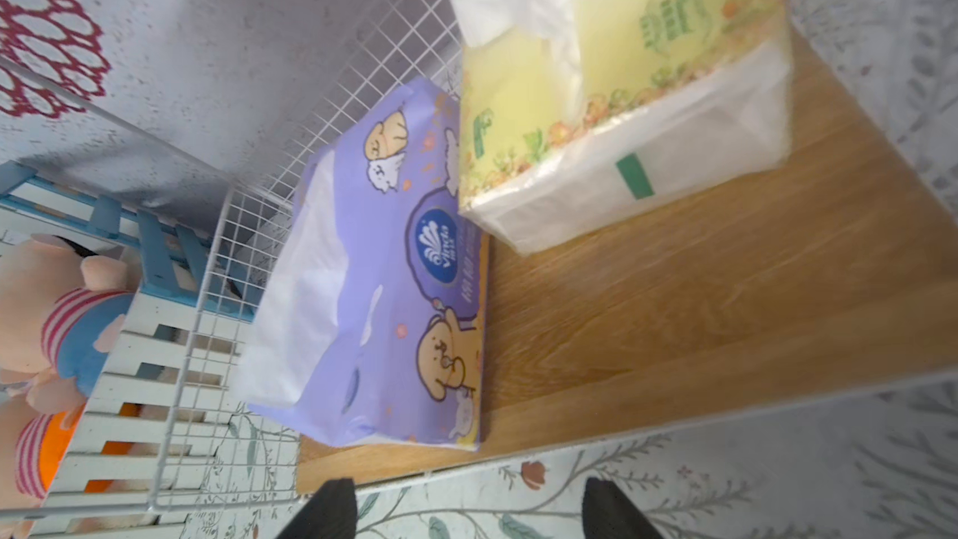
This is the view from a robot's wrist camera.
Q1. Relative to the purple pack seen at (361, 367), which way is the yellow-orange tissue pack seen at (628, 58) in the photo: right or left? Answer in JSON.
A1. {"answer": "right"}

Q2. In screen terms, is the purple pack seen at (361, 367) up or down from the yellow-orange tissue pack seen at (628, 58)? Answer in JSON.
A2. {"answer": "down"}

